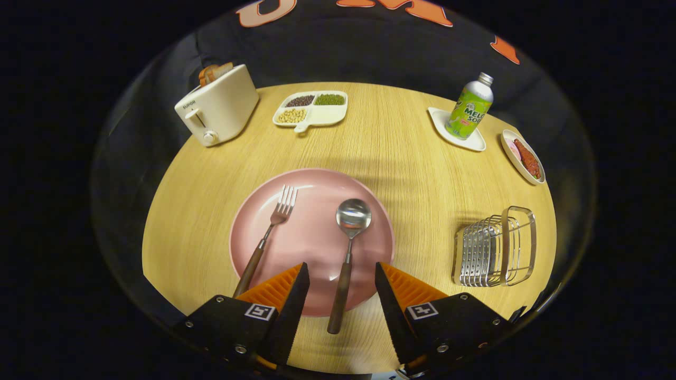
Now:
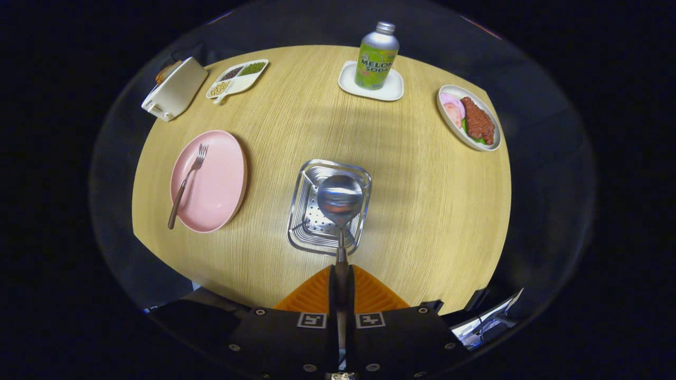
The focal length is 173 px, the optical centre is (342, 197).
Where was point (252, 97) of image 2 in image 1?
[347, 134]
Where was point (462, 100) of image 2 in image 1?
[515, 142]
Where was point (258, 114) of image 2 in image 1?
[367, 157]
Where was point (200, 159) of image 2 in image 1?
[286, 208]
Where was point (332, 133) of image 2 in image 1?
[456, 184]
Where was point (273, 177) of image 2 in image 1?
[414, 235]
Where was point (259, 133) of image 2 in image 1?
[378, 180]
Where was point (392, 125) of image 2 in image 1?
[489, 174]
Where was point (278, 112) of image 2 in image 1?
[392, 157]
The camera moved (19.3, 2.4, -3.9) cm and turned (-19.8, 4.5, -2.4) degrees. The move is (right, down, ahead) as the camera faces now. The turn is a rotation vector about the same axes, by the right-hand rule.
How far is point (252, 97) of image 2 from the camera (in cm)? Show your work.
Same point in image 1: (347, 134)
Lens distortion: too large to triangulate
Estimated depth ≈ 28.1 cm
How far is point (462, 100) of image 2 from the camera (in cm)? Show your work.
Same point in image 1: (515, 142)
Lens distortion: too large to triangulate
Estimated depth ≈ 27.9 cm
